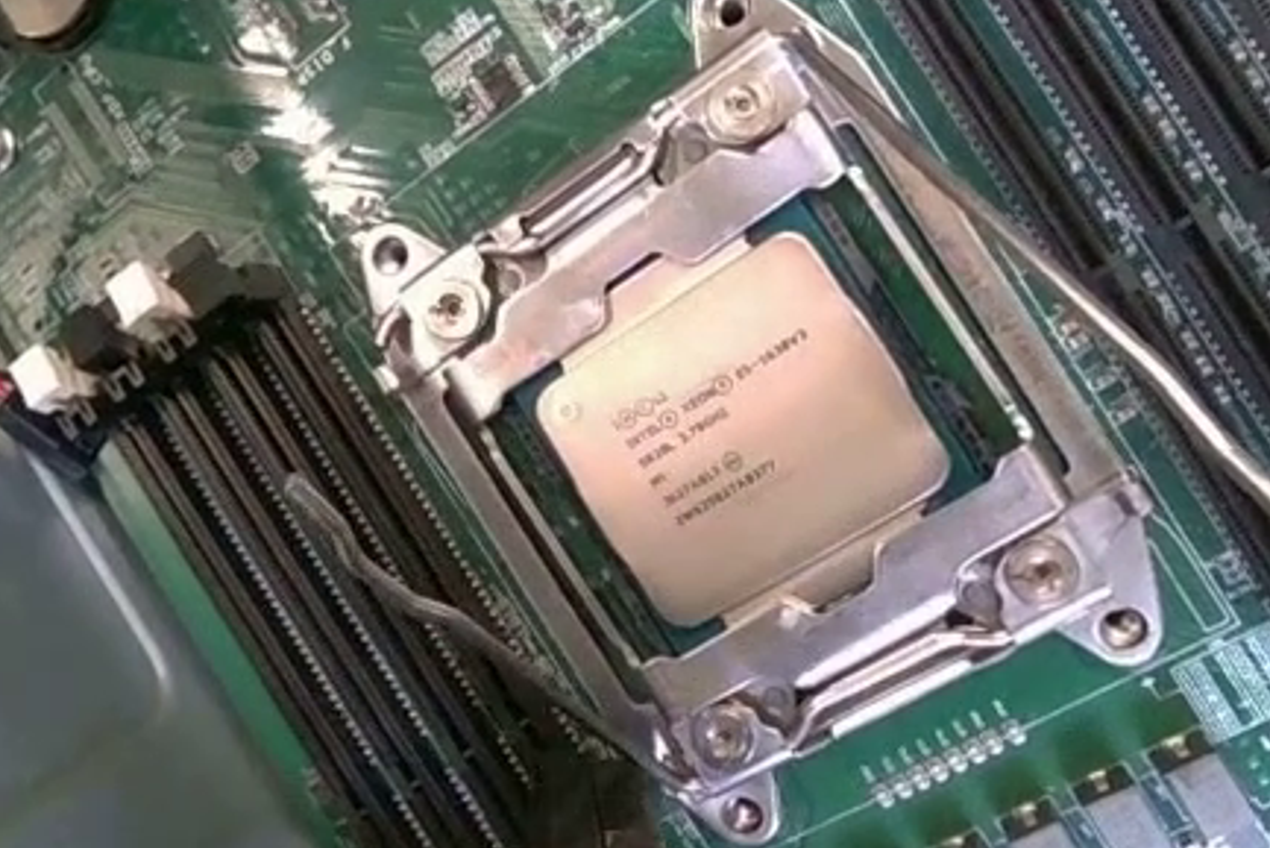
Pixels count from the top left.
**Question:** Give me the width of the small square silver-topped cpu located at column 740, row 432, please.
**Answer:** 1.7 inches.

